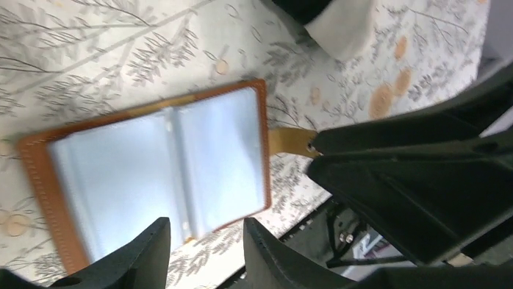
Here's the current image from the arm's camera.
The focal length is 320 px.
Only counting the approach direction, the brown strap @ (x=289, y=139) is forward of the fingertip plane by 10.8 centimetres.
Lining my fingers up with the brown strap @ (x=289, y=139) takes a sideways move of 6.5 centimetres right.
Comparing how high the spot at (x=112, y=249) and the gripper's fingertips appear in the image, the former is lower.
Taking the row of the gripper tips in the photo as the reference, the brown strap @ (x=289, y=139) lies above it.
